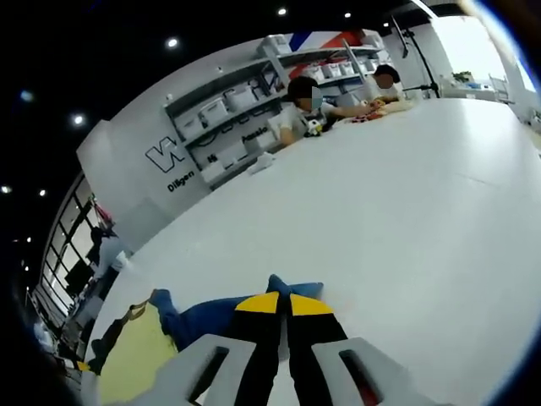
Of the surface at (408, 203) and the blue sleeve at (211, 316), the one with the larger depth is the surface at (408, 203).
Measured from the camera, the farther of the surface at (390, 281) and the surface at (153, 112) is the surface at (153, 112).
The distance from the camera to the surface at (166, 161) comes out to 2.101m.
